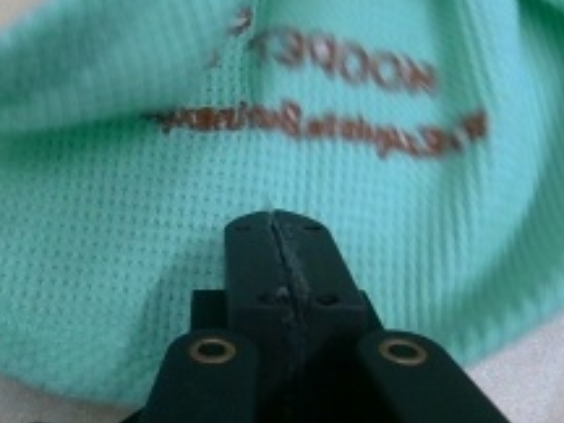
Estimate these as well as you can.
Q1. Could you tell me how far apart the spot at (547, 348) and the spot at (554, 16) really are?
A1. Around 68 mm.

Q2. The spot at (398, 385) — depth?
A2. Around 65 mm.

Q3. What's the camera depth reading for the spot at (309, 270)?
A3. Around 84 mm.

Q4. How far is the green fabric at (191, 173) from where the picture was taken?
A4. Around 100 mm.

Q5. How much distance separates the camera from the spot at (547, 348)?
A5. Around 120 mm.

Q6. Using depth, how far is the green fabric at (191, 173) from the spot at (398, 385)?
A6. Around 52 mm.

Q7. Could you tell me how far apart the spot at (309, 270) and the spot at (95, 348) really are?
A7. Around 37 mm.

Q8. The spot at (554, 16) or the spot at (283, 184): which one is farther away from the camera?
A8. The spot at (554, 16).

